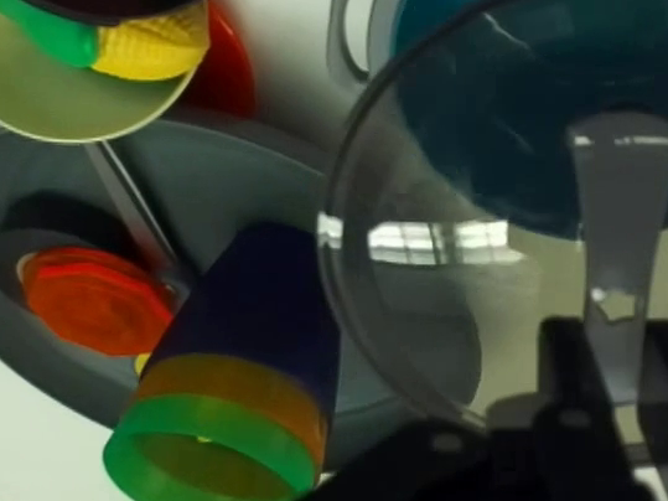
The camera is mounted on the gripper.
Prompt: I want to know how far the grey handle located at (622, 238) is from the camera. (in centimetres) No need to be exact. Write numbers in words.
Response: fifteen centimetres

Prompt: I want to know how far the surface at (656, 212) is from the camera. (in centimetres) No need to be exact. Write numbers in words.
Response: fifteen centimetres

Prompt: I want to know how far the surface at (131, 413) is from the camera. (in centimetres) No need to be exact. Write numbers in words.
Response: thirty-three centimetres

